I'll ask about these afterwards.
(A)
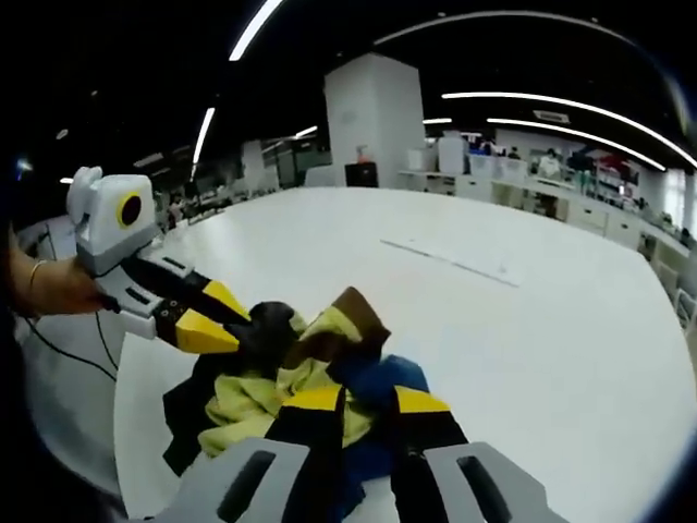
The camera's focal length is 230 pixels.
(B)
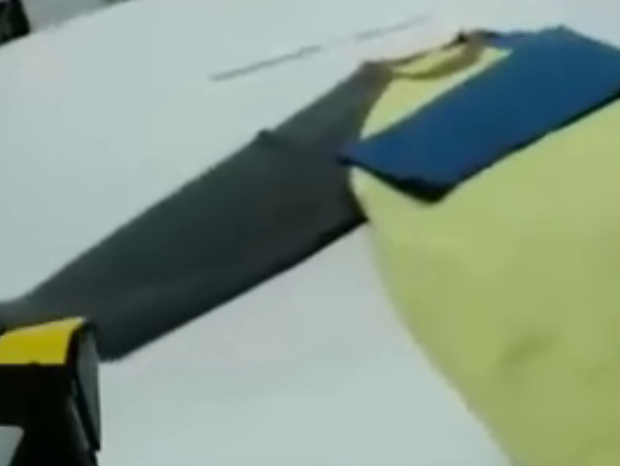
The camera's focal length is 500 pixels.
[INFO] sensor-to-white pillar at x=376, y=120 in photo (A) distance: 232.3 cm.
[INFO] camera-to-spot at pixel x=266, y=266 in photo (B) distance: 29.8 cm.
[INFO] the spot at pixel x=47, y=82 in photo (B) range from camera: 63.7 cm.
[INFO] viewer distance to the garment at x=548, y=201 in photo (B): 28.5 cm.
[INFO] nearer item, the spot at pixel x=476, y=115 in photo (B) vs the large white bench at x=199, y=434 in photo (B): The large white bench at x=199, y=434 in photo (B).
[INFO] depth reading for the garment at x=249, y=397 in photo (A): 14.0 cm.
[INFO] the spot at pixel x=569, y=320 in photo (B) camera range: 22.2 cm.
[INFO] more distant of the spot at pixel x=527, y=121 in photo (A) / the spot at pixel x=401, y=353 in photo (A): The spot at pixel x=527, y=121 in photo (A).
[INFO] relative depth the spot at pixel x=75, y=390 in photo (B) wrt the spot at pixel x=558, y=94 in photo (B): -27.4 cm.
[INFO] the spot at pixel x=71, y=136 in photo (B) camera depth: 48.5 cm.
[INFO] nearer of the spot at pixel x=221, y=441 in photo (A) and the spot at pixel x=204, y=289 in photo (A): The spot at pixel x=221, y=441 in photo (A).
